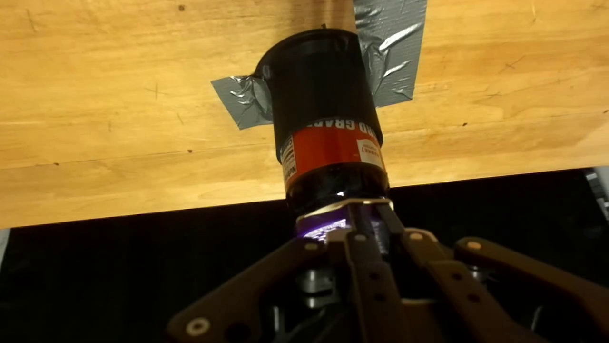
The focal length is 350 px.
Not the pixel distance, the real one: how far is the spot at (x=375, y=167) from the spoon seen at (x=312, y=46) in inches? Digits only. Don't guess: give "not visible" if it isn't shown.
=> not visible
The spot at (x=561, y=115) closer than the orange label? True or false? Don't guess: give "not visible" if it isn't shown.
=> False.
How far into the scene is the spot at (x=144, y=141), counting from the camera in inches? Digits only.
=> 13.4
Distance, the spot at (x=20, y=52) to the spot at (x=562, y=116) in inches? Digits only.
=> 19.8
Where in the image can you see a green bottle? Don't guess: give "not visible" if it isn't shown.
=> not visible
